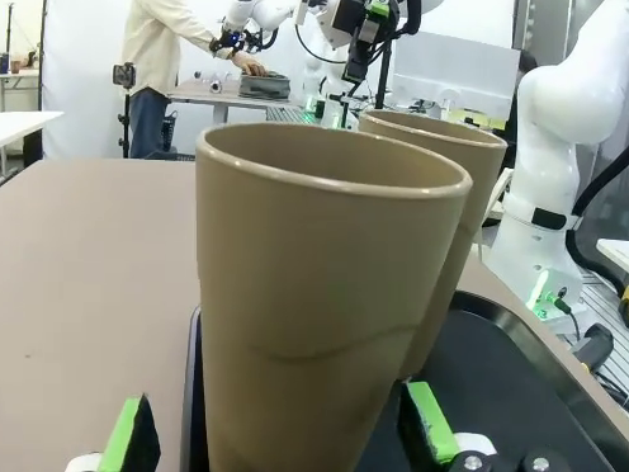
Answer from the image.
Prompt: quick check: the surface at column 353, row 353 or the surface at column 85, row 89 closer to cam?
Response: surface at column 353, row 353

Prompt: quick check: the surface at column 291, row 462 or the surface at column 595, row 423 closer to cam?
Response: surface at column 291, row 462

Prompt: quick check: the surface at column 485, row 45 or the surface at column 287, row 208 closer to cam?
Response: surface at column 287, row 208

Prompt: The surface at column 505, row 402 is how far from the camera (centimetres)? Leave out the unit.
Response: 27.5

Prompt: Distance between the surface at column 85, row 89 and the surface at column 485, row 45 please
(Unit: centimetres) Leave out the unit.
Response: 232.9

